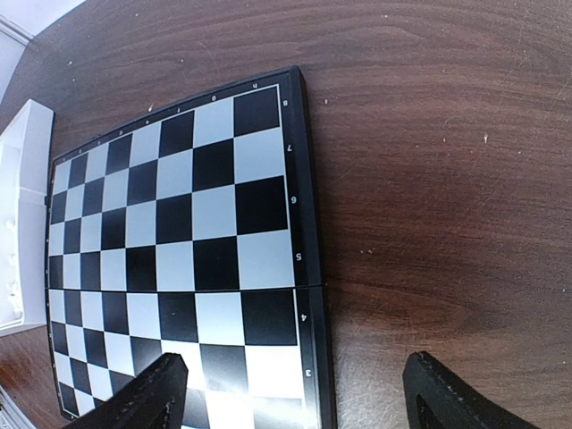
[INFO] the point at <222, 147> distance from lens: 190 mm.
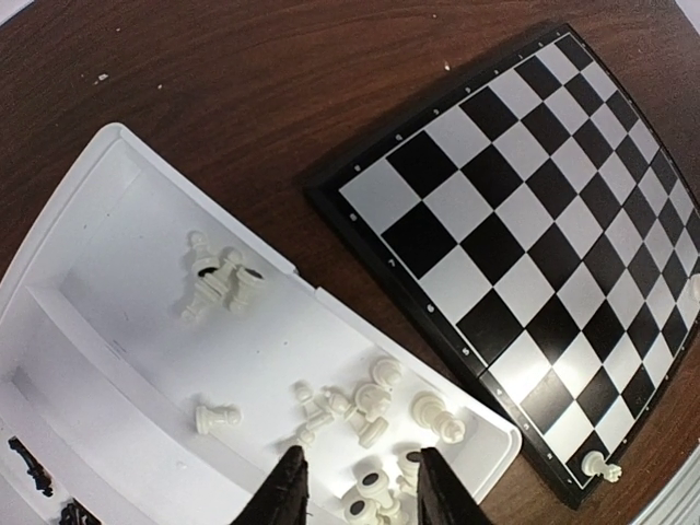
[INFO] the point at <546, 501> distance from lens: 207 mm.
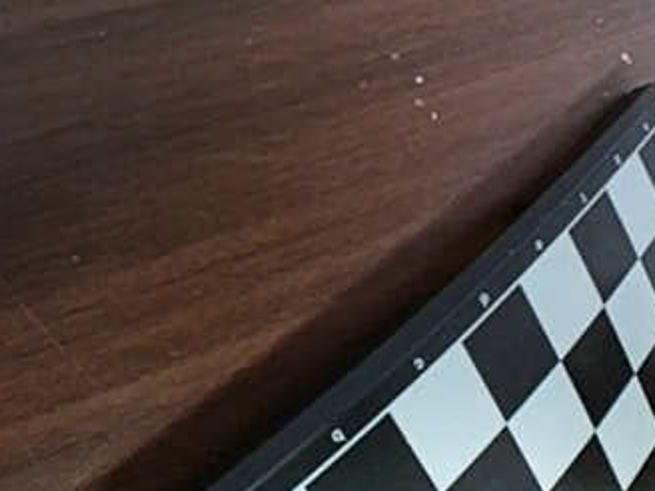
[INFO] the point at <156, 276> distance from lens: 168 mm.
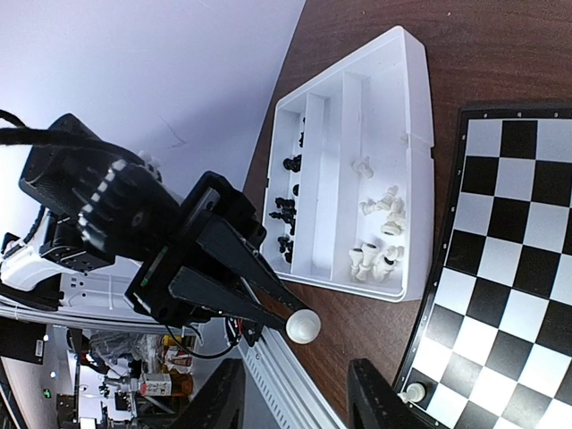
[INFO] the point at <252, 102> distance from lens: 643 mm.
